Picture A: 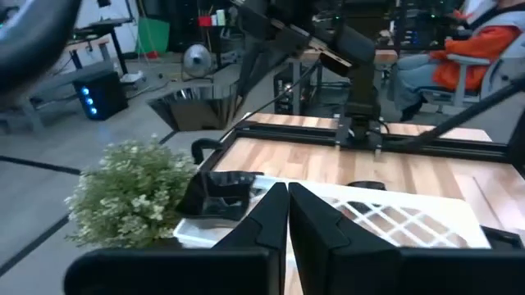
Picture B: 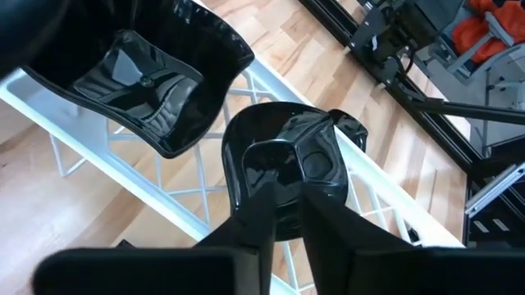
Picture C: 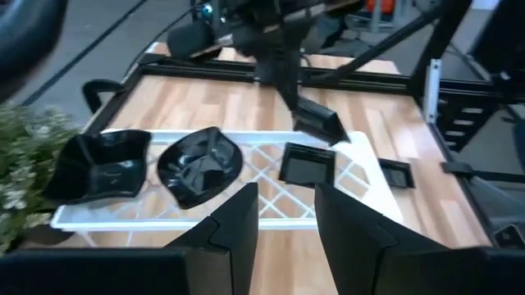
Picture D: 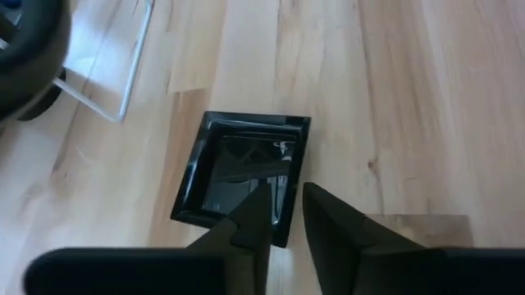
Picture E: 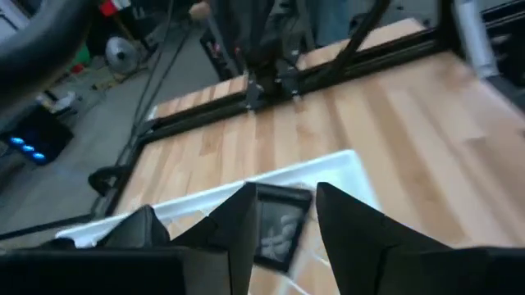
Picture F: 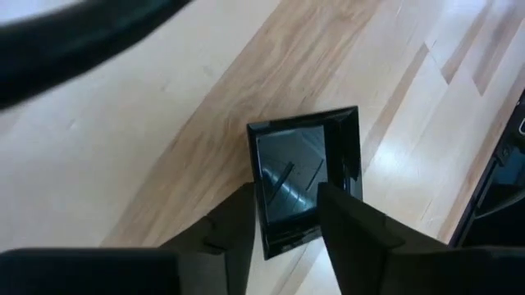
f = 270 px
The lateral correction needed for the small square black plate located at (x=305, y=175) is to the right.
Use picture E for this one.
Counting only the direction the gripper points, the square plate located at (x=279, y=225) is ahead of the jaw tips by 7.5 cm.
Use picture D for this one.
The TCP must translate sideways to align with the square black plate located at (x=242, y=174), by 2.1 cm to the left.
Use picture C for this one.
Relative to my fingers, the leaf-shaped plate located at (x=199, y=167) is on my left.
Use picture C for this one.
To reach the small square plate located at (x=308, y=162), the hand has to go right.
